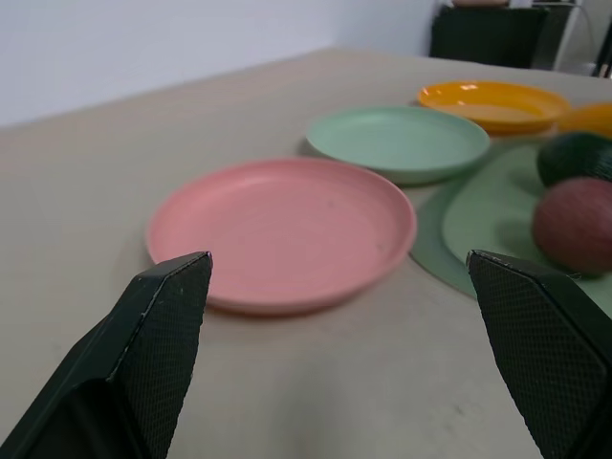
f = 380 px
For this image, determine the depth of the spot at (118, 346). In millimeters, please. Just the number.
60
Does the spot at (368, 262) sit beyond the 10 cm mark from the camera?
yep
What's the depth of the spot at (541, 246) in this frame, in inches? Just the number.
9.3
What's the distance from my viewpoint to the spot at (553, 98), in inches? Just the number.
19.5
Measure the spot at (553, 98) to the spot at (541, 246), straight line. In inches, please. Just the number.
14.4
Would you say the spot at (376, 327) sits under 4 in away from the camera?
nope
